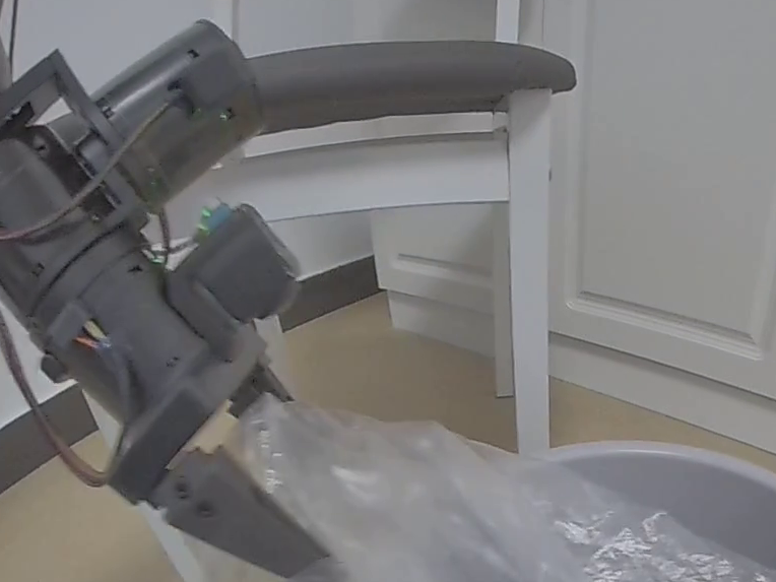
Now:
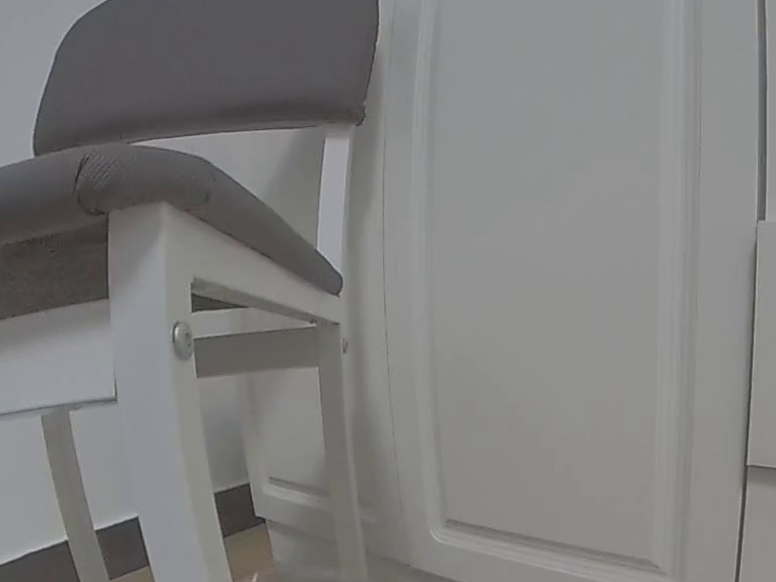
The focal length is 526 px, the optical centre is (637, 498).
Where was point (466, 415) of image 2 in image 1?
[610, 210]
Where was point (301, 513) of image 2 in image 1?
[436, 285]
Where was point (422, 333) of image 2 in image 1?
[575, 140]
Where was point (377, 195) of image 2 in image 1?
[536, 19]
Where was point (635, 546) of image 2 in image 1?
[736, 321]
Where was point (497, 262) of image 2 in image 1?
[651, 93]
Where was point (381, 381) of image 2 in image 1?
hidden
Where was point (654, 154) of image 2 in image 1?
out of view
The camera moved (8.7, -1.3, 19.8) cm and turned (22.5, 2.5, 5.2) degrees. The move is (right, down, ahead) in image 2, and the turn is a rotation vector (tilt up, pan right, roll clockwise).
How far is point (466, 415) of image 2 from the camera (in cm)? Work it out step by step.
Same point in image 1: (610, 210)
Lens distortion: too large to triangulate
Estimated depth ≈ 51.4 cm
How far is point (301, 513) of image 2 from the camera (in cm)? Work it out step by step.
Same point in image 1: (436, 285)
Lens distortion: too large to triangulate
Estimated depth ≈ 69.3 cm
